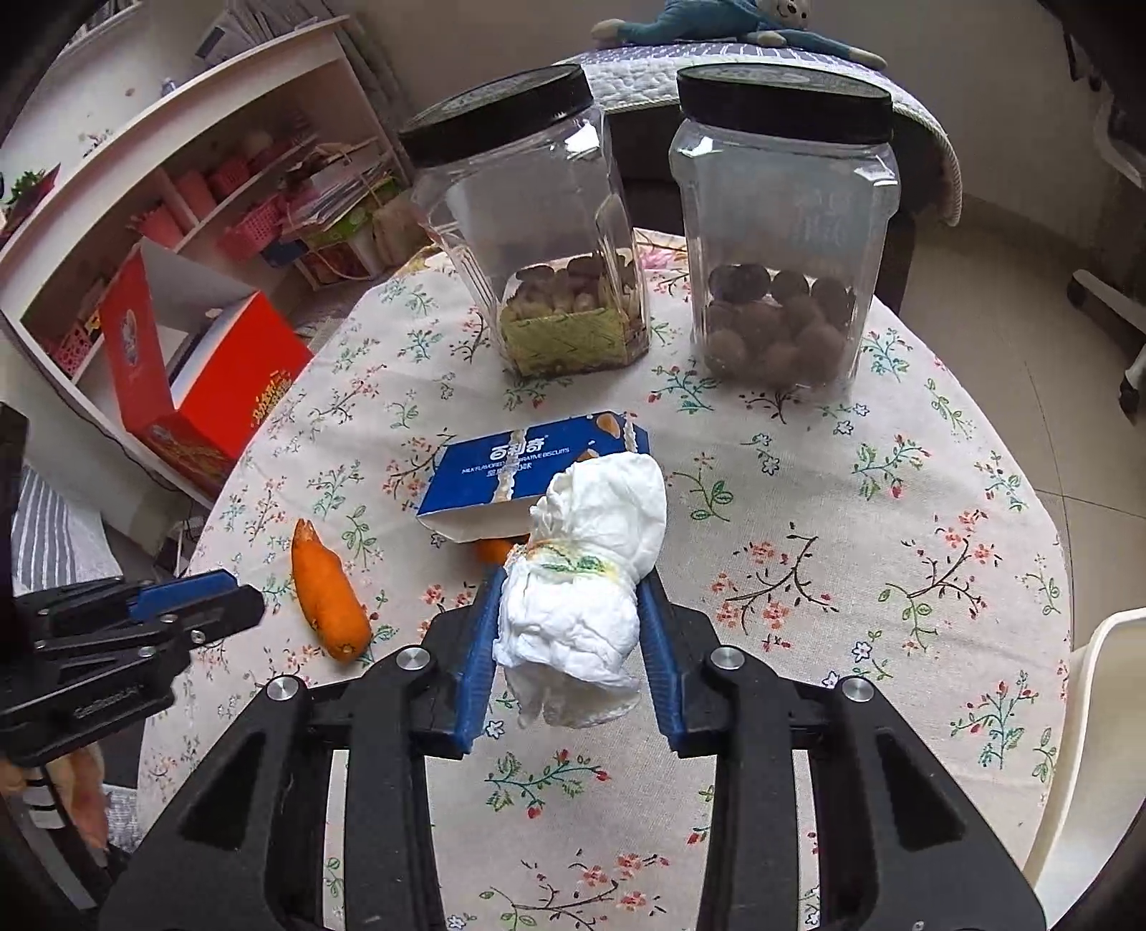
To place the crumpled white paper wad at the open red box at pixel (215, 385), the robot would have to move it horizontally to the left in the image.
Toward the crumpled white paper wad, the open red box at pixel (215, 385) must move in the image in this vertical direction: down.
depth from camera, the crumpled white paper wad vs the open red box at pixel (215, 385): closer
